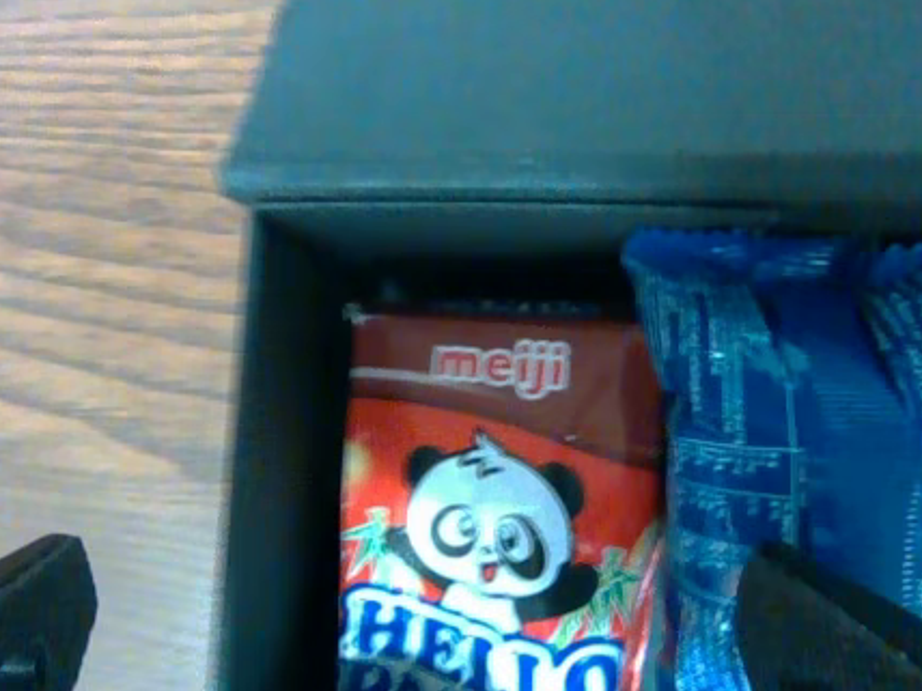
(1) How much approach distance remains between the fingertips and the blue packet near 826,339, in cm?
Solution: 1.7 cm
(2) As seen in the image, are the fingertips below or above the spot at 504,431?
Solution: below
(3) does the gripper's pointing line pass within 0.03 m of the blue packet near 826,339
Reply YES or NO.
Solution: NO
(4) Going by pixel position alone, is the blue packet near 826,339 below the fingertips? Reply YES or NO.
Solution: NO
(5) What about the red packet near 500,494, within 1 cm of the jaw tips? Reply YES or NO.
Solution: NO
